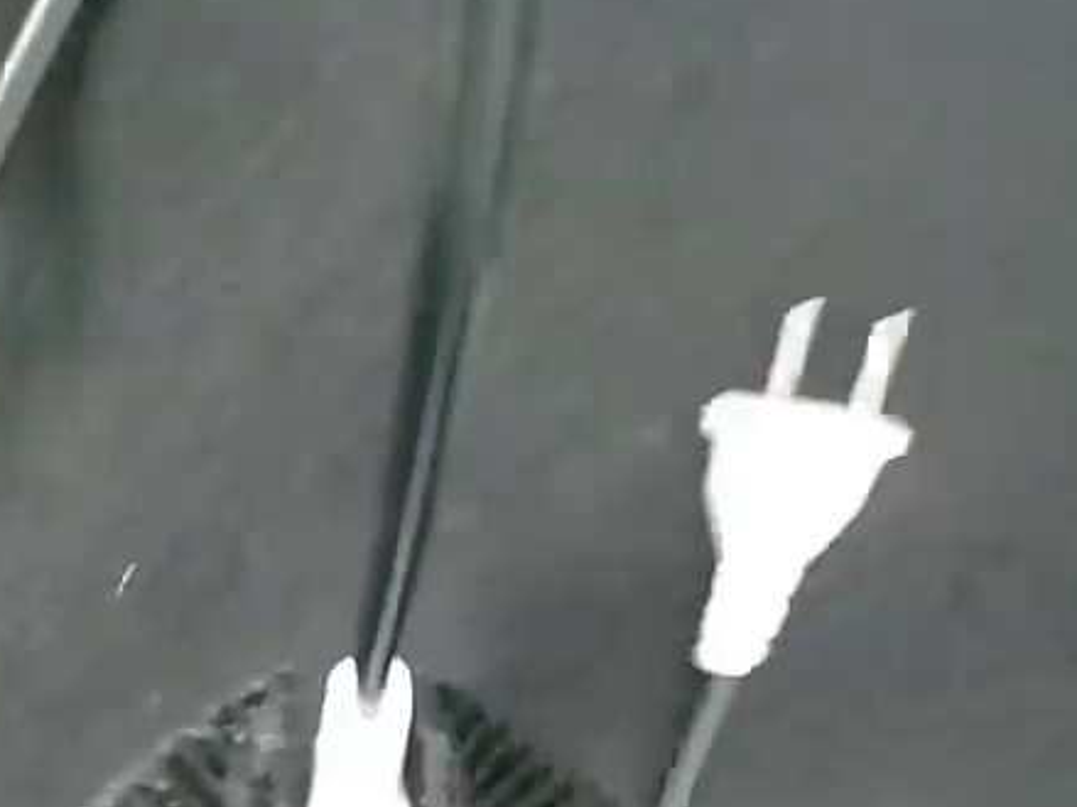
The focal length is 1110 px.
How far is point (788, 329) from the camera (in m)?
0.161
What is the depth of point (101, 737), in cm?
17.7
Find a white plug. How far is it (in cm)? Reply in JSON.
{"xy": [798, 462], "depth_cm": 16.6}
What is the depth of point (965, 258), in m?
0.159
